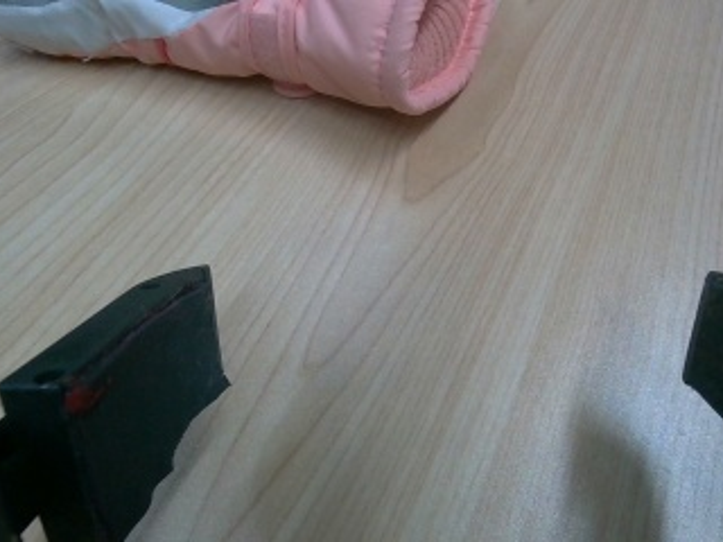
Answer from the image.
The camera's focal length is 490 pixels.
How far does the spot at pixel (12, 235) lie from the point of view of this shot?

approx. 15.4 cm

Estimate the camera's range to the spot at pixel (536, 129).

approx. 16.1 cm

Give me the depth of the spot at pixel (382, 360).

approx. 11.9 cm

Which is the closer of the two, the spot at pixel (152, 448) or the spot at pixel (326, 308)?

the spot at pixel (152, 448)

How much is the distance from the spot at pixel (326, 308) to the spot at pixel (12, 235)?

approx. 9.9 cm

